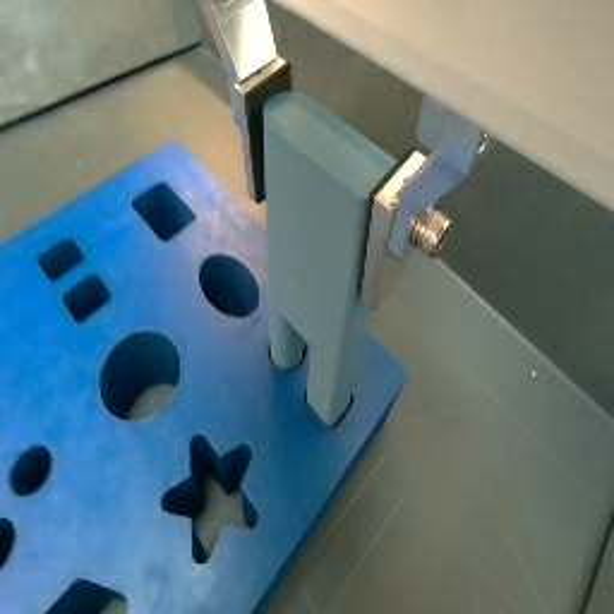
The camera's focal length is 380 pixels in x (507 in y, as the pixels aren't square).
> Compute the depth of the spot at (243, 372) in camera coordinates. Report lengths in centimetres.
Roughly 21.2 centimetres from the viewpoint.
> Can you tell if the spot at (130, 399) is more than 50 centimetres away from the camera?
No
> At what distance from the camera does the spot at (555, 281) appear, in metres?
It's about 0.275 metres away.
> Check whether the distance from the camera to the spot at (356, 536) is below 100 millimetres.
No
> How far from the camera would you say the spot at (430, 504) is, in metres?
Depth: 0.236 metres.
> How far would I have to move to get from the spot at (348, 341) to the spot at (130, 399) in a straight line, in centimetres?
~16.3 centimetres
